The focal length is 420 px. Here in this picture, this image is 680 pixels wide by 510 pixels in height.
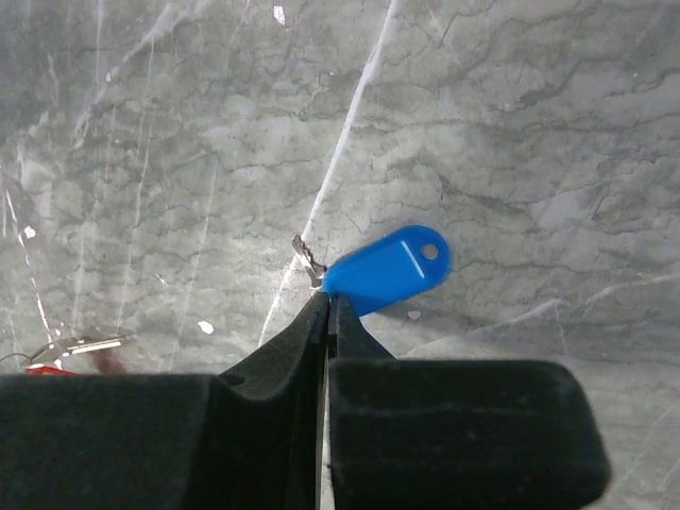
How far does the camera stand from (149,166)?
17.0 cm

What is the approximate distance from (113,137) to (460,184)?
14.1cm

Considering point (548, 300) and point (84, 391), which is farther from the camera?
point (548, 300)

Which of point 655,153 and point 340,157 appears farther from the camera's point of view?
point 340,157

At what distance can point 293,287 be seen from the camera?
0.16 metres

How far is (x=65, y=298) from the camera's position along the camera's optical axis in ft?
0.73

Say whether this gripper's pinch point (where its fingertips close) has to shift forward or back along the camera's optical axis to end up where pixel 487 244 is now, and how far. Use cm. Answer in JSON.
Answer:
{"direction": "back", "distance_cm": 1.9}

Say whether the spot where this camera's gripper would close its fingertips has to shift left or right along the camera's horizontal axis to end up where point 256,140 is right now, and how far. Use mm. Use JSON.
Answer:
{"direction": "left", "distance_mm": 29}

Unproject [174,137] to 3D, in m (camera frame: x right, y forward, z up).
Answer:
(-0.067, 0.160, 0.044)

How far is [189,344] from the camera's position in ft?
0.65

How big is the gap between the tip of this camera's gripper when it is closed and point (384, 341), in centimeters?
2.5

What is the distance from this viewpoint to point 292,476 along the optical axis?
0.06m

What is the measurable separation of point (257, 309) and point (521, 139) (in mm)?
118

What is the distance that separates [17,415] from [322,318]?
87 mm

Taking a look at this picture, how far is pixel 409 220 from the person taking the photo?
137 mm

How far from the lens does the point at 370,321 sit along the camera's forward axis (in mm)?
156

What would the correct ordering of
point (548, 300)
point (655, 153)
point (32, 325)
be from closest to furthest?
1. point (655, 153)
2. point (548, 300)
3. point (32, 325)

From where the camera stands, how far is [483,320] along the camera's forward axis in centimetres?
14.0

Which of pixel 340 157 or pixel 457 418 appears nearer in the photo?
pixel 457 418

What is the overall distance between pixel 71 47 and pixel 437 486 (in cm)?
20.2

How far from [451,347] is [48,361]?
24.3 centimetres

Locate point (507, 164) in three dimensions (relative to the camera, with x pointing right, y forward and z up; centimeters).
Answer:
(4.6, 12.0, 2.5)

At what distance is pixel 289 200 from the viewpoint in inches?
5.94

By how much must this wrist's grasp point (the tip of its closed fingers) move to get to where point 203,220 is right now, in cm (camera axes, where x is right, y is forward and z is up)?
(-5.5, 1.9, 3.0)

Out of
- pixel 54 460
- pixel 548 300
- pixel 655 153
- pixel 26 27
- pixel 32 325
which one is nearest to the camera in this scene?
pixel 54 460

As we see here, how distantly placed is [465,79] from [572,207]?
0.155 ft

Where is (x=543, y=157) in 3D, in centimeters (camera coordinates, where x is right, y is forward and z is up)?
(5.5, 11.7, 2.6)
